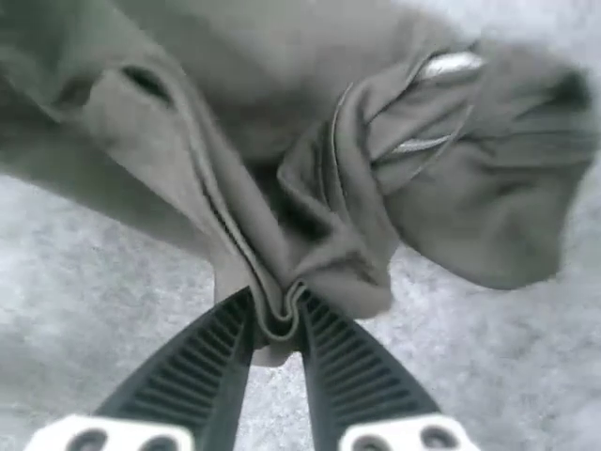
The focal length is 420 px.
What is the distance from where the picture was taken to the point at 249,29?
0.179m

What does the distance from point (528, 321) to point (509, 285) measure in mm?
33

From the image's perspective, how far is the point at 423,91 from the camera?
17.9 centimetres

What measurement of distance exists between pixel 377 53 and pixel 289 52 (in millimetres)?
37

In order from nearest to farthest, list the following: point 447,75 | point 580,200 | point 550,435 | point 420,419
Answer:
point 420,419
point 447,75
point 580,200
point 550,435

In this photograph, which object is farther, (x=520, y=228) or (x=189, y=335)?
(x=520, y=228)

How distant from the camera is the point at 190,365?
0.092 m

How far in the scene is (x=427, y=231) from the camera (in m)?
0.193

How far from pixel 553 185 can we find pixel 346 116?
9.8cm

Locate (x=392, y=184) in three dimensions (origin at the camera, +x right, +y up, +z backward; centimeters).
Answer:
(3.7, 1.8, -18.7)

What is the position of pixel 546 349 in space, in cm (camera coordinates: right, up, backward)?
(12.5, -6.5, -22.4)

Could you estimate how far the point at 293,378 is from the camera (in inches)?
8.87

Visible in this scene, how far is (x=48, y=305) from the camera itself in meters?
0.213

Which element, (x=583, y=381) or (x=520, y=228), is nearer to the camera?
(x=520, y=228)

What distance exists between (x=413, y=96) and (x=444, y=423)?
139 mm

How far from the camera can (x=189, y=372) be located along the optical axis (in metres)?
0.091

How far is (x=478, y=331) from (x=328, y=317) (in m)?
0.138

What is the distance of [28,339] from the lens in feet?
0.711

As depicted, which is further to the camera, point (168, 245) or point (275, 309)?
point (168, 245)

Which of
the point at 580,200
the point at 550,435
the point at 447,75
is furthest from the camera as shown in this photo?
the point at 550,435

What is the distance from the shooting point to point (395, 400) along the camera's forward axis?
85 millimetres

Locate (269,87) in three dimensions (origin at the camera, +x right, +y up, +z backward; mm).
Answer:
(-17, 59, -182)

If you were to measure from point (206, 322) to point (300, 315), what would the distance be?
0.088 ft
